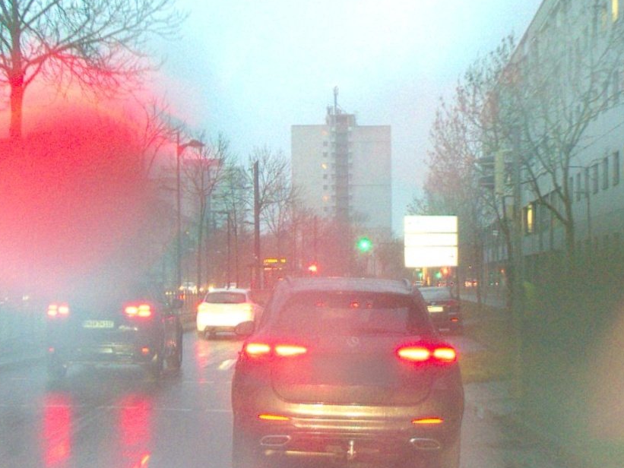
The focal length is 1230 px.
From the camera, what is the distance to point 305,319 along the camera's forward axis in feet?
29.4

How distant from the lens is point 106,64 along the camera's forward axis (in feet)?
83.1

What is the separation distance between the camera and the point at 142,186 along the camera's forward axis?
4049 centimetres

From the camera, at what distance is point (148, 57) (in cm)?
2589

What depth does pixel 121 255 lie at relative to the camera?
63.2ft

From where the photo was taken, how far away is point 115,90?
26.3 meters

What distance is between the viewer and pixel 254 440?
8.82 metres

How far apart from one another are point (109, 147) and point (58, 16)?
16.4 metres

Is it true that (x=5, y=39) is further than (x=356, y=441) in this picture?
Yes

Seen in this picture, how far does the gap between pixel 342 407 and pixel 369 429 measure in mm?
243

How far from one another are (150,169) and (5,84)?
1598 centimetres

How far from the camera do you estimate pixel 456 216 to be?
63.8 metres

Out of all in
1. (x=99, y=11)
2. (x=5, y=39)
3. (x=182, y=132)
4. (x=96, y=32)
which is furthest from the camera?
(x=182, y=132)

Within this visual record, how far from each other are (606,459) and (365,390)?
275cm

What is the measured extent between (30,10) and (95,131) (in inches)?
504

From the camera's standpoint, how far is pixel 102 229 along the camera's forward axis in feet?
62.9

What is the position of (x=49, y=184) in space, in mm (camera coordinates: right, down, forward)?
(-14267, -2529, 67401)

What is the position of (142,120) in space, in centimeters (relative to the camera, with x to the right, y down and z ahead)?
(-559, -357, 4096)

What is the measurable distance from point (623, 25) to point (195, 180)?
27.9 metres

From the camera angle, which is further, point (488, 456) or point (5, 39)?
point (5, 39)

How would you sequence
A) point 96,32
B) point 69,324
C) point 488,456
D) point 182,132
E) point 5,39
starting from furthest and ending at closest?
point 182,132
point 96,32
point 5,39
point 69,324
point 488,456

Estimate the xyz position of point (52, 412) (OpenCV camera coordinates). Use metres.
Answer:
(-3.95, 2.60, 18.74)

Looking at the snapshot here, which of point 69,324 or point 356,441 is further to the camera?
point 69,324
